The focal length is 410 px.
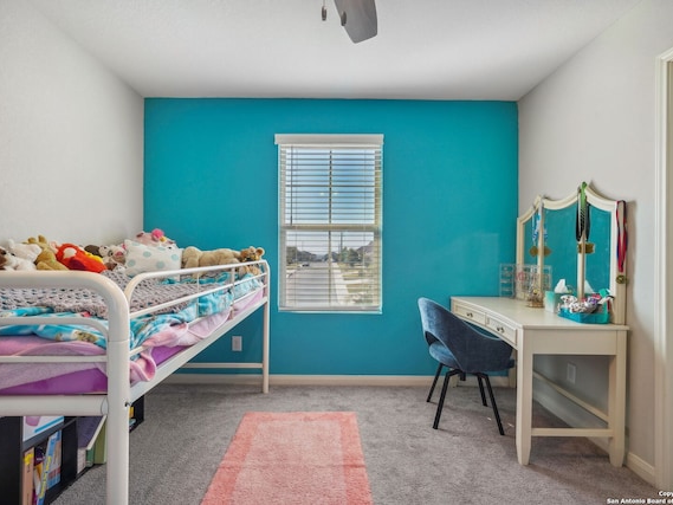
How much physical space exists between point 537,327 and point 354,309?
1.43 metres

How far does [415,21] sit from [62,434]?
2.52 meters

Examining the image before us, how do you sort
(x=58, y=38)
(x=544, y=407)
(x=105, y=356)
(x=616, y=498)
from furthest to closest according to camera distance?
(x=544, y=407) → (x=58, y=38) → (x=616, y=498) → (x=105, y=356)

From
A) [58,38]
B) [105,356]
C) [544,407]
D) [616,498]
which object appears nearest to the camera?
[105,356]

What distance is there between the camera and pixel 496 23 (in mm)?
2097

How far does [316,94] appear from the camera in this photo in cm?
302

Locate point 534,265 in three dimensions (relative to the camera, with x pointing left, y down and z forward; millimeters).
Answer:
(-1377, 90, 2874)

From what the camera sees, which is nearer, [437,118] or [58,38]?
[58,38]

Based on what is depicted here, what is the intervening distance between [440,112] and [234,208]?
5.68 ft

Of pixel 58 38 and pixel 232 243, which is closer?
pixel 58 38

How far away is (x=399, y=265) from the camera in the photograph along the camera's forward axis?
123 inches

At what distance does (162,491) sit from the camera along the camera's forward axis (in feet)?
5.59

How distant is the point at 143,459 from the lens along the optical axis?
1.94 meters

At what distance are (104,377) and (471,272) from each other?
2681 millimetres

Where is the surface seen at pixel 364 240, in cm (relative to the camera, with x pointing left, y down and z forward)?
(-22, -9, 316)

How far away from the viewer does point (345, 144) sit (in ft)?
10.2

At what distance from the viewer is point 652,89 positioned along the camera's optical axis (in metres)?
1.86

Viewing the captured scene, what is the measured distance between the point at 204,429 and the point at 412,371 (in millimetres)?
1571

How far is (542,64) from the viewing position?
2566mm

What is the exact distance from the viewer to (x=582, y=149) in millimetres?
2369

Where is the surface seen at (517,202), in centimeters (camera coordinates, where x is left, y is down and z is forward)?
(-138, -38, 314)

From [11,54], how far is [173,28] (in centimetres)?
74

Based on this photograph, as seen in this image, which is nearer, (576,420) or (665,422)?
(665,422)
